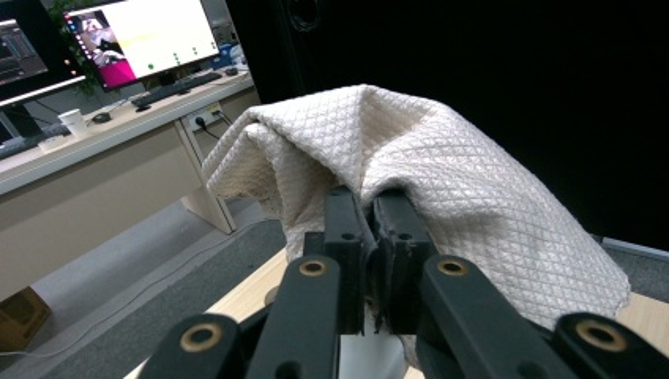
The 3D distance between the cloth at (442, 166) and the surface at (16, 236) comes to 164 cm.
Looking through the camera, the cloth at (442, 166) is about 11 cm away.
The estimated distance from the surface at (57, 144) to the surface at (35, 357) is 91 cm.
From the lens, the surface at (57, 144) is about 130 cm away.
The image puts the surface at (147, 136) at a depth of 144 cm.
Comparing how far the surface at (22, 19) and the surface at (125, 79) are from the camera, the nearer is the surface at (22, 19).
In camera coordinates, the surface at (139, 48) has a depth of 165 cm.
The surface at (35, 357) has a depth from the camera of 143 cm.
